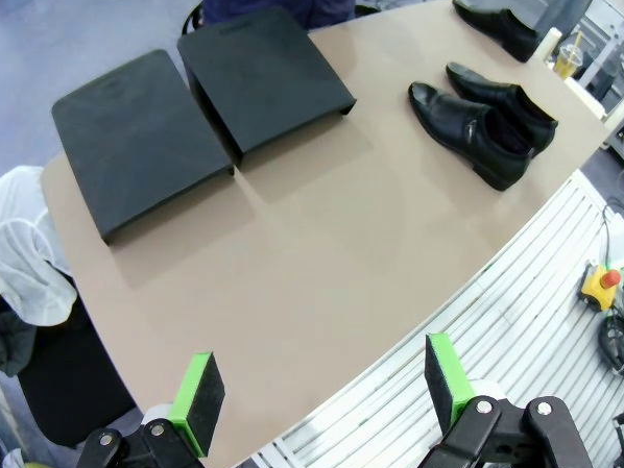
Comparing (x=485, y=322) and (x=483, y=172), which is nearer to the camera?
(x=483, y=172)

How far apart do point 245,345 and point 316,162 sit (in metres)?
0.31

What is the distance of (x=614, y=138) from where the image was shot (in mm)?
1927

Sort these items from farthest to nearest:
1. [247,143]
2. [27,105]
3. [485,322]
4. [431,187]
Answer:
[27,105] > [485,322] > [431,187] > [247,143]

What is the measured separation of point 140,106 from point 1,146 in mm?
1924

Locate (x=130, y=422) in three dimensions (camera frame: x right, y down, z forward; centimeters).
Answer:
(-63.2, 64.9, 109.6)

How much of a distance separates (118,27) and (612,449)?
3192 mm

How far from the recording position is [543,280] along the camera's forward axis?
717 millimetres

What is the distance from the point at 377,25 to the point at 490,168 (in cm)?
45.9

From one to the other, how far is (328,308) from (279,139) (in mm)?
264

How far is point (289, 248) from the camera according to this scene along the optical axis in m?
0.55

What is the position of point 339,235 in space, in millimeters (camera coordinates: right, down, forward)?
(41, 1, 564)

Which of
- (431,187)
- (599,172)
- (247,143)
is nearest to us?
(247,143)

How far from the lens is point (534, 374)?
0.63 m

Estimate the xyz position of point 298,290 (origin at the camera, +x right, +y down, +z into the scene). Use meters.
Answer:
(-0.018, 0.078, 0.523)

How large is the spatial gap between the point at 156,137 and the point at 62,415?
2.811ft

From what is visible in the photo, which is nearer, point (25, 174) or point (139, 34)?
point (25, 174)

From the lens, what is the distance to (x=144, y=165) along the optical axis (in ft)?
1.62

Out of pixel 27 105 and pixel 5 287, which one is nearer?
pixel 5 287

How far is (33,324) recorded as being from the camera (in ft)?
2.98

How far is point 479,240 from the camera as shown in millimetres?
584

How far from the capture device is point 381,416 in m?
0.59

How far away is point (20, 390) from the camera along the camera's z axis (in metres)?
1.17
